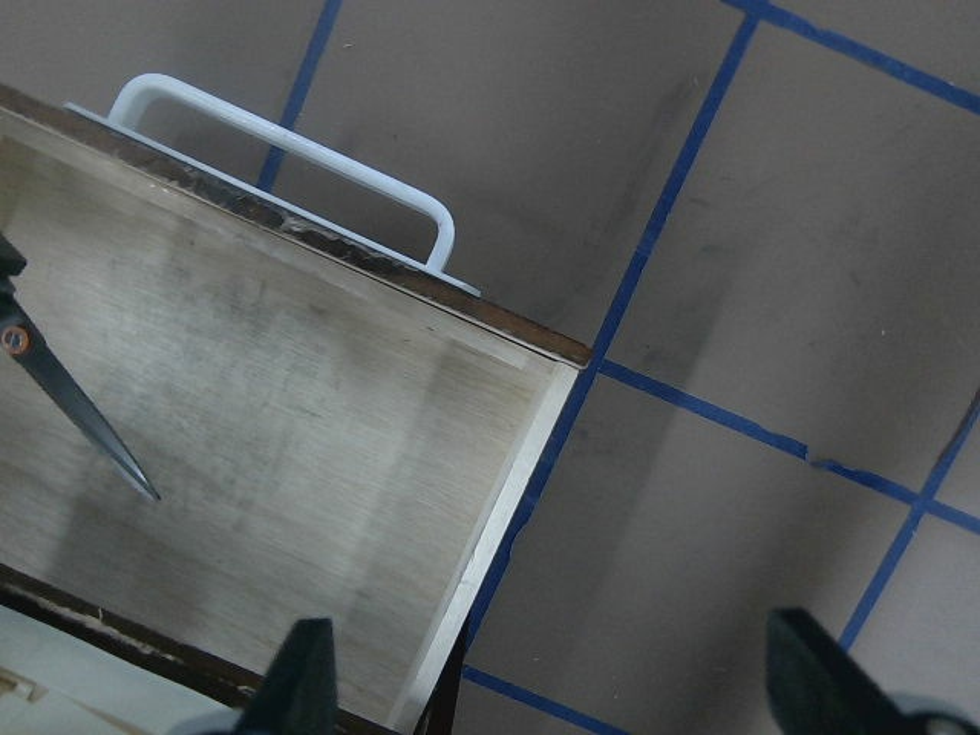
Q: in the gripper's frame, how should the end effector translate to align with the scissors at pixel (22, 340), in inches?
Left 7.3 in; up 2.3 in
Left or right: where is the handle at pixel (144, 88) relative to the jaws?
Left
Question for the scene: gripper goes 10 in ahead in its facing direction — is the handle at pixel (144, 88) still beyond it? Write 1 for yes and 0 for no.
0
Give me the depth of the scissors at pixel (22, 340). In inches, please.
10.2 in
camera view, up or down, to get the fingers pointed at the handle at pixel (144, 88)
Up
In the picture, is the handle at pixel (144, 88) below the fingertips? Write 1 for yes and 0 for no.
0
